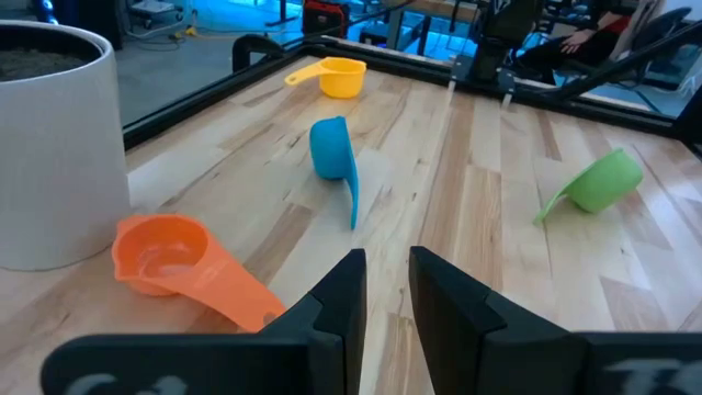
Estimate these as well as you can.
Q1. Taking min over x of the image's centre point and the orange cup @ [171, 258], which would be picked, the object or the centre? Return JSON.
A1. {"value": "the object"}

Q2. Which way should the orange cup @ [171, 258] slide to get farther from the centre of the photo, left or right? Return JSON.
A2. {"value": "left"}

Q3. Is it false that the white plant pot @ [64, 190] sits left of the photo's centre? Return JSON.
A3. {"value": "no"}

